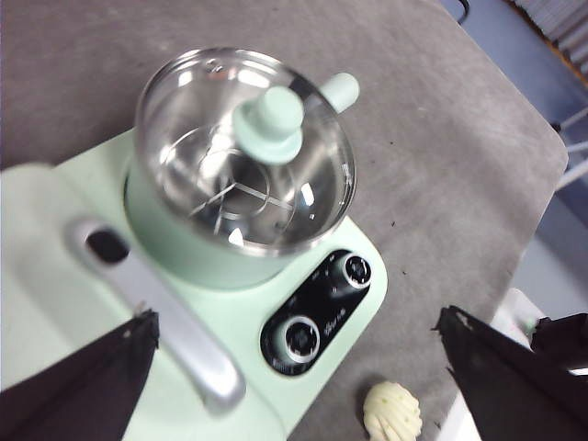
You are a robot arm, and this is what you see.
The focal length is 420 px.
The gap from the gripper tips to the ridged bun near [393, 411] is around 12.0 inches.
